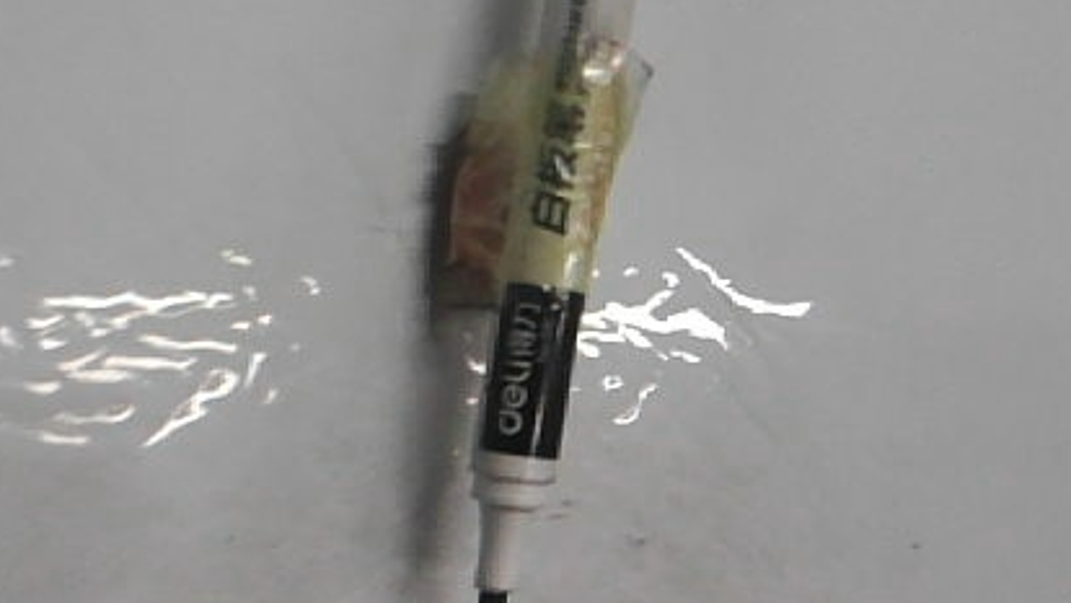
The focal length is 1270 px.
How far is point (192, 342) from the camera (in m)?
0.206
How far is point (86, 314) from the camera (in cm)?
19.8
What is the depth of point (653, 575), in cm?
24.3
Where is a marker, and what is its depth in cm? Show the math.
Location: (588, 76)
Edges: (511, 216), (598, 230)
Size in pixels = √((598 - 511)² + (230 - 216)²) = 88 px
Real size ≈ 1.5 cm
Depth = focal length × real size / size in pixels = 1270 × 1.5 / 88 = 21.6 cm
